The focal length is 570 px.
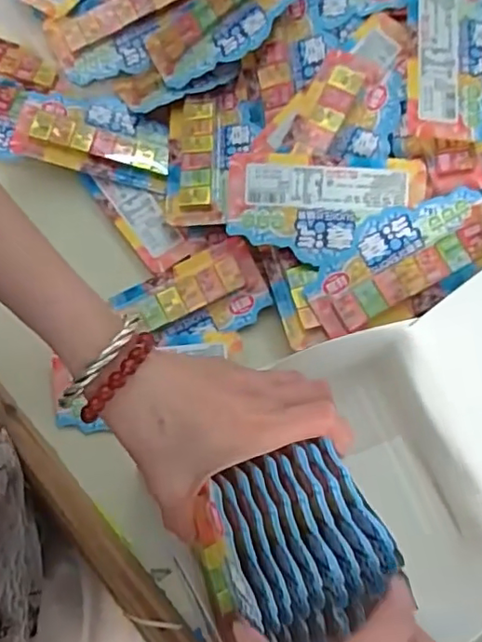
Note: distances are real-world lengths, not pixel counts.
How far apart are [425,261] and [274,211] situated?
0.381ft

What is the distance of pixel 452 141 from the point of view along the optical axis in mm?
457

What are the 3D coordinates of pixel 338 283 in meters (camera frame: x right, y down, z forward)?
(0.071, -0.025, 0.443)

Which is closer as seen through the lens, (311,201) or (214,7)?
(311,201)

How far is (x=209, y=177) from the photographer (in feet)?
1.59

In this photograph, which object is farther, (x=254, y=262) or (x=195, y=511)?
(x=254, y=262)

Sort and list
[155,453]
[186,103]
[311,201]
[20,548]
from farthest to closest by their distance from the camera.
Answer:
[186,103] > [311,201] > [20,548] > [155,453]

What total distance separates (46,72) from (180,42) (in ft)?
0.42

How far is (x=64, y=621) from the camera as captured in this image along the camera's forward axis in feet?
1.39

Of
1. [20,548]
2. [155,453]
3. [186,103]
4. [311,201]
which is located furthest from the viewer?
[186,103]

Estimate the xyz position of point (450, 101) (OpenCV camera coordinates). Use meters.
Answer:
(0.153, -0.157, 0.456)

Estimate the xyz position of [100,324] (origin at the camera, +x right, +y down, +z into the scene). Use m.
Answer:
(-0.071, 0.004, 0.281)

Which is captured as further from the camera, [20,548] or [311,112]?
[311,112]

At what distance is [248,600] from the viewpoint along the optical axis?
0.992 feet

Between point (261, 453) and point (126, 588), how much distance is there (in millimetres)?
168

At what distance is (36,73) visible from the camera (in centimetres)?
53.4

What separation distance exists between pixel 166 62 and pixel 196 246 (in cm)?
16.6

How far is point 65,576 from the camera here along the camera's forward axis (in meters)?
0.44

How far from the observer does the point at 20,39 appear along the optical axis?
1.790 feet

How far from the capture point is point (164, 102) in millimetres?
515

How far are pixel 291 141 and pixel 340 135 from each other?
0.04 m

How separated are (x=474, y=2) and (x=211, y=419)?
388mm

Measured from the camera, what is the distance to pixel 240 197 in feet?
1.46
